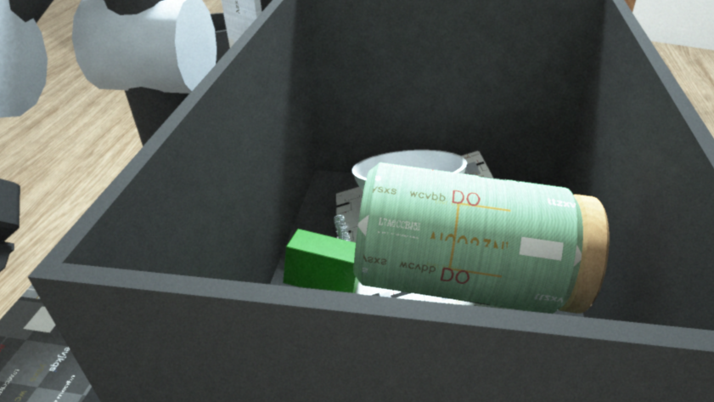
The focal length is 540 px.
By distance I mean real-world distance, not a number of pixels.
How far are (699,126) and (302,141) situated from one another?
0.380 metres

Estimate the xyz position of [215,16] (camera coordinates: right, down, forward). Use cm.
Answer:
(-20.4, -26.5, 78.5)

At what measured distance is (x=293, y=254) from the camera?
1.365 ft

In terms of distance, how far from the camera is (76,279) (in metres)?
0.216

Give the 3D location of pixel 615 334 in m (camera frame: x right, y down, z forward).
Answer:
(0.090, 0.046, 0.186)

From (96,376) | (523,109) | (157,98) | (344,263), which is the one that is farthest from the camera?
(523,109)

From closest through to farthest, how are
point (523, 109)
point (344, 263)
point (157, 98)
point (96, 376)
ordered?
1. point (96, 376)
2. point (344, 263)
3. point (157, 98)
4. point (523, 109)

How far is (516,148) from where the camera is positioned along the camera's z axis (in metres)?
0.588

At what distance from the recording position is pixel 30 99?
416 millimetres

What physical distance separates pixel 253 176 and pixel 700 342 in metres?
0.334

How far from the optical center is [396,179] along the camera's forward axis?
12.97 inches

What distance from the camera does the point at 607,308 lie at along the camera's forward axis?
1.323ft

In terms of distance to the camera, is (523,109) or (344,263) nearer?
(344,263)

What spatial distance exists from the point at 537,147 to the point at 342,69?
0.740 ft

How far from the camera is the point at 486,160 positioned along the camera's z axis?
60.3 cm

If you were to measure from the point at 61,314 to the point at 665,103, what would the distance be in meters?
0.344

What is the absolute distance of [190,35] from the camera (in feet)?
1.616

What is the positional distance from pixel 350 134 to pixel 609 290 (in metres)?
0.321

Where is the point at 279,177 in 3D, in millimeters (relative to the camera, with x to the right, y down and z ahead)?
(-73, -22, 511)

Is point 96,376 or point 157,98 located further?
point 157,98

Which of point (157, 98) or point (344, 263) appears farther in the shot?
point (157, 98)

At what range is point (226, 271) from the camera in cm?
39.9

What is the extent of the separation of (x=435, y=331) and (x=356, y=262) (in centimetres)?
13.8
